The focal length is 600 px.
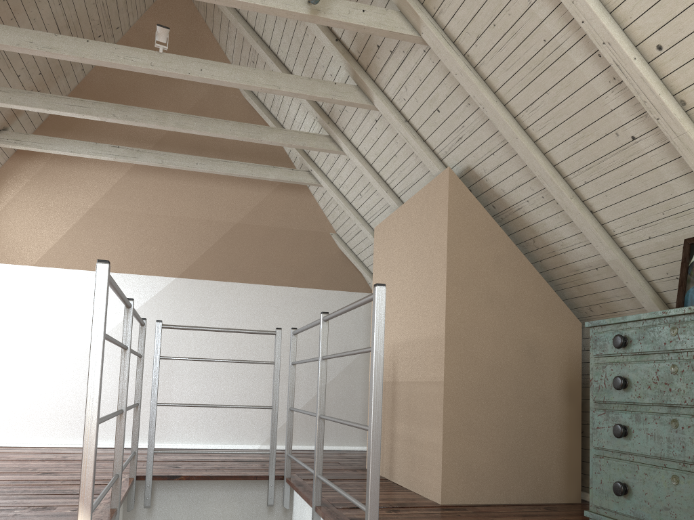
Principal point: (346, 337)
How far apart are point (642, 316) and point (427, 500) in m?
1.33

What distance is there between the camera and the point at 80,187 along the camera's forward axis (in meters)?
4.09

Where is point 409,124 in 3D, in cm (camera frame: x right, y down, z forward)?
(30, -103, 287)

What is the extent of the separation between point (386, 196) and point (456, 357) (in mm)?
1234

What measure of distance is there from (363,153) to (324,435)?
2310mm

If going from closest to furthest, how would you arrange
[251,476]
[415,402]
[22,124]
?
[415,402] → [251,476] → [22,124]

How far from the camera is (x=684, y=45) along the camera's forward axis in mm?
1648

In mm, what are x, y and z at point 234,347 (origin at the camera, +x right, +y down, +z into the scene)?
(-879, 75, 4644)

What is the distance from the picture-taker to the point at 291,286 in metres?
4.79

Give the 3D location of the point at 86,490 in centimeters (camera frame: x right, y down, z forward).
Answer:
(-69, 41, 158)

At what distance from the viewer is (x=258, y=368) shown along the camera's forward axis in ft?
15.4

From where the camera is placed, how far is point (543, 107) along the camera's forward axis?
2.18m

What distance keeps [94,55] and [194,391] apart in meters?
2.55

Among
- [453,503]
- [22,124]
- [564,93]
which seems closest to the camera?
[564,93]

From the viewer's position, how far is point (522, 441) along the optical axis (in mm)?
2757

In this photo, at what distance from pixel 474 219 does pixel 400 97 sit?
66 cm

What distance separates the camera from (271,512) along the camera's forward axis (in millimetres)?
3624

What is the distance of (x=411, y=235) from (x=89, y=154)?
2085 mm

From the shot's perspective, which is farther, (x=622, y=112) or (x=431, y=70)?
(x=431, y=70)

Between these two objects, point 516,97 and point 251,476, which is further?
point 251,476

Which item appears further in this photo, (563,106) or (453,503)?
(453,503)

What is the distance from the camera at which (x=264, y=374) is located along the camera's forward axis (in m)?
4.69

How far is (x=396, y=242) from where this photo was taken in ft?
11.2
